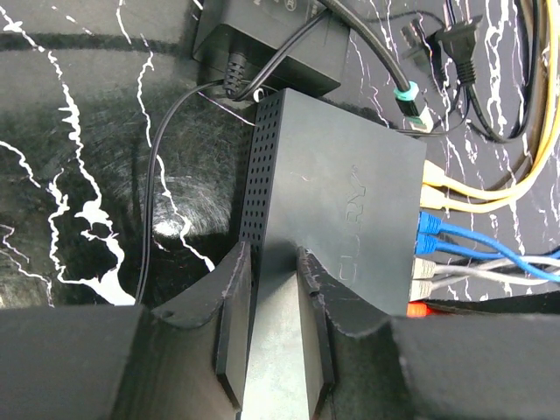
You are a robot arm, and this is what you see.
Pixel [315, 263] nearer to the lens than pixel [322, 344]? Return a boolean.

false

Pixel [19, 254] nearer to the lens than pixel [172, 255]? Return a boolean.

true

the depth at pixel [332, 86]?

approx. 0.149 m

Depth reading at pixel [95, 102]?

approx. 0.130 m

